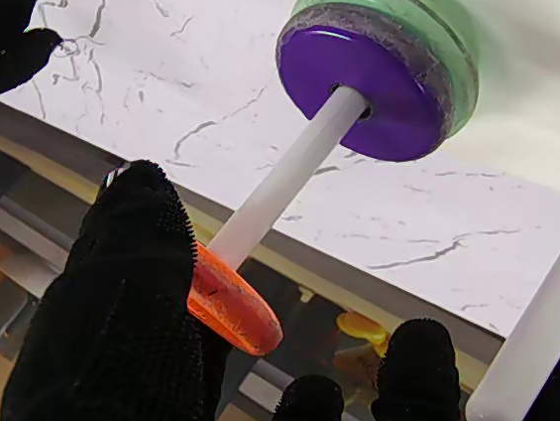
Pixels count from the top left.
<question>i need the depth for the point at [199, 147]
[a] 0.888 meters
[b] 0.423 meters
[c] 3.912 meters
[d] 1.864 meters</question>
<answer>b</answer>
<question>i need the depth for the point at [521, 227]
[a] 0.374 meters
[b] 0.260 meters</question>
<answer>b</answer>
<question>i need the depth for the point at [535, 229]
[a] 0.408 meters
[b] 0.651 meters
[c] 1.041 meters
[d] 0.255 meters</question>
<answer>d</answer>
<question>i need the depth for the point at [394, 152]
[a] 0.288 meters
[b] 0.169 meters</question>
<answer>b</answer>
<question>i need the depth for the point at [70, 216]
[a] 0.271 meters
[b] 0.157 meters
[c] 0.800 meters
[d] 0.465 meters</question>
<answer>c</answer>
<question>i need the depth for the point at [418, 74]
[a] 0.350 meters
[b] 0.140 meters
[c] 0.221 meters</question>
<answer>b</answer>
